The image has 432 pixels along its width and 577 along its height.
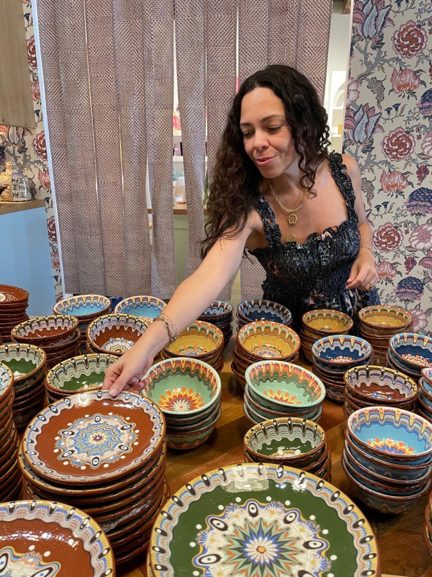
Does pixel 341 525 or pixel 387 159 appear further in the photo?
pixel 387 159

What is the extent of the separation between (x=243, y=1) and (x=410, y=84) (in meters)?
1.20

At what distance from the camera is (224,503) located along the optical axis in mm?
691

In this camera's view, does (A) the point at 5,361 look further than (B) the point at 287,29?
No

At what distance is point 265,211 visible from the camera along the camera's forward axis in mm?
1552

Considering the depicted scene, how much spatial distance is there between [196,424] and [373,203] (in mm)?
2533

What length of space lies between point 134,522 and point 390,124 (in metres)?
2.90

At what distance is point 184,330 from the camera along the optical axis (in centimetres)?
137

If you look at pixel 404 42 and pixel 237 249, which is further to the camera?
pixel 404 42

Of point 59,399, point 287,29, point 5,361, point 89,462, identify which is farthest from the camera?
point 287,29

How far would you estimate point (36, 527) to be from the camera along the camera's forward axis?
620 mm

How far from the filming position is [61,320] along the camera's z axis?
139 centimetres

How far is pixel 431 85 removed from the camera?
8.66 ft

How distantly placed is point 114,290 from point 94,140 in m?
1.21

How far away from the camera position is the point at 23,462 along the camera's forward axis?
700 mm

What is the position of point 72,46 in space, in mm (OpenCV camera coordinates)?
(-1011, -1699, 2832)

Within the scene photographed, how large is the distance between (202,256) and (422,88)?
2222mm

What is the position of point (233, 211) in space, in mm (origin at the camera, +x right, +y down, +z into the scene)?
(63, -276, 1454)

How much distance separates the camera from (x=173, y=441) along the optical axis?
36.2 inches

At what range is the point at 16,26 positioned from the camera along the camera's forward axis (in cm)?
286

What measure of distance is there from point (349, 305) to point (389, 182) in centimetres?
157

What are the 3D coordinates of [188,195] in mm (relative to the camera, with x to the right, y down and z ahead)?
(-206, -697, 3018)

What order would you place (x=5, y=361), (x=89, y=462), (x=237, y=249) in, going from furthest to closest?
(x=237, y=249) → (x=5, y=361) → (x=89, y=462)
